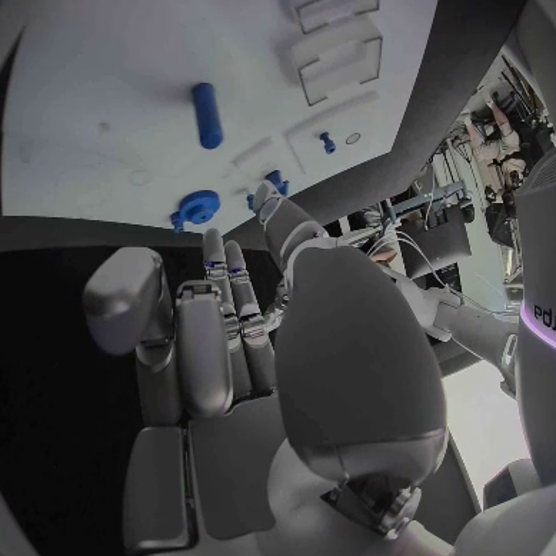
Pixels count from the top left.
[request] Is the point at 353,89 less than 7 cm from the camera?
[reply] no
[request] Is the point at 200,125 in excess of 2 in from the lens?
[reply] yes
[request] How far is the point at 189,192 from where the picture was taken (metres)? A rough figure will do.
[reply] approx. 0.22 m
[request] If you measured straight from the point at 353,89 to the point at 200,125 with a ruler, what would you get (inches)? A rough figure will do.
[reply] approx. 6 in
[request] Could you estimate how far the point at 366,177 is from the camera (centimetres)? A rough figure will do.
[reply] approx. 39 cm
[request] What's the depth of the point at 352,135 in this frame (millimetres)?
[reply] approx. 214 mm
